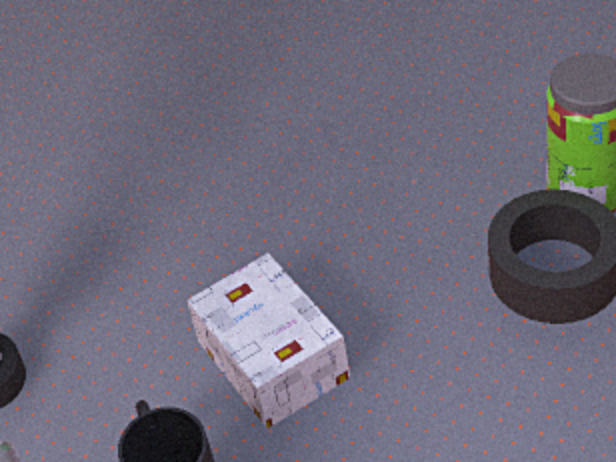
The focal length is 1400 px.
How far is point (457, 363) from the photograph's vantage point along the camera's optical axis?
1.218 m

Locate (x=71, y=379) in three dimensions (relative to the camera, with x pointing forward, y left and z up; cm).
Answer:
(125.1, 21.3, -13.3)

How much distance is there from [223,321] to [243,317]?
0.017 m

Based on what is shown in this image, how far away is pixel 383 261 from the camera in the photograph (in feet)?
4.266

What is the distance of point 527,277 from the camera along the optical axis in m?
1.209

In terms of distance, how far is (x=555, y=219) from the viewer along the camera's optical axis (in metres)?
1.272

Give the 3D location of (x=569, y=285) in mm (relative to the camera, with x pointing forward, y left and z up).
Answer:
(1198, -215, -44)

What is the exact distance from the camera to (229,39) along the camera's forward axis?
1533 millimetres

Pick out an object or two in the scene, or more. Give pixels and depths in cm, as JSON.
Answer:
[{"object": "box", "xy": [269, 339], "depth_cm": 117.9}, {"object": "jar", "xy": [591, 129], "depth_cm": 121.2}]

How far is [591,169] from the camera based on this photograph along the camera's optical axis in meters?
1.249

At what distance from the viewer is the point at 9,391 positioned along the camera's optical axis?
122.7cm

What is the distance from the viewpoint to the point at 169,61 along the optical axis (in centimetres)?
152.1
